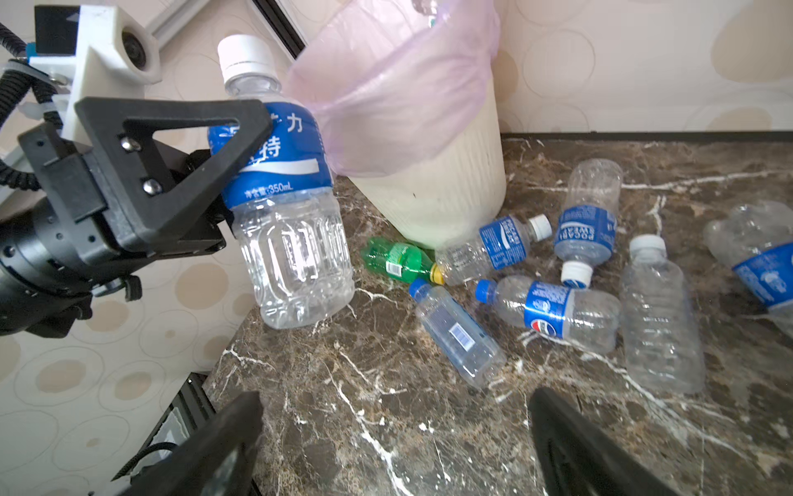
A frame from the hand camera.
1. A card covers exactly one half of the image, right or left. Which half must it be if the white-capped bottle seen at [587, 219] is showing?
Left.
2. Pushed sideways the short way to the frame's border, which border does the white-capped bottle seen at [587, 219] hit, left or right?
Right.
